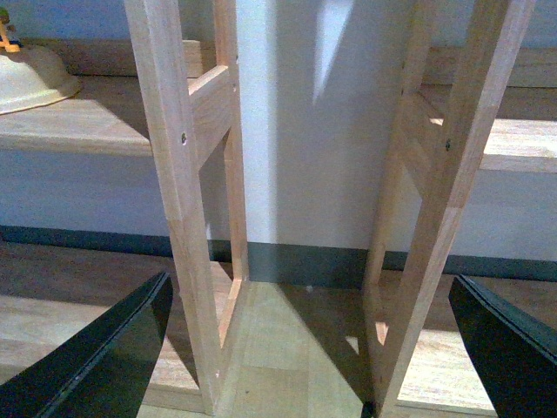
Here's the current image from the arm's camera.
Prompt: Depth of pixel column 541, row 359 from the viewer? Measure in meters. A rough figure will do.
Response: It's about 0.07 metres away.

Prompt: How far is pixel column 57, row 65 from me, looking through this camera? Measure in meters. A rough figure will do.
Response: I'd estimate 0.44 metres.

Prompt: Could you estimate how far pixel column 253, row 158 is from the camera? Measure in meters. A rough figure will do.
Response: 0.62 metres.

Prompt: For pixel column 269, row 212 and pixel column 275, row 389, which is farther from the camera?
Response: Looks like pixel column 269, row 212.

